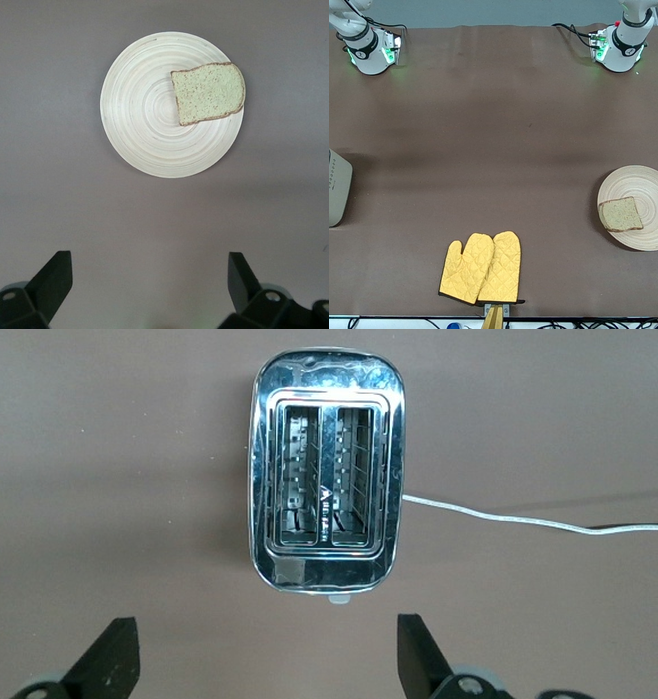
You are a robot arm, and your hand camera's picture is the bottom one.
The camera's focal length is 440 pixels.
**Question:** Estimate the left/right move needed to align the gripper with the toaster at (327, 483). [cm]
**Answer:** About 4.4 centimetres to the right.

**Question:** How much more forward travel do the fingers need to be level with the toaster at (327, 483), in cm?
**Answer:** 28.0 centimetres from the fingertips.

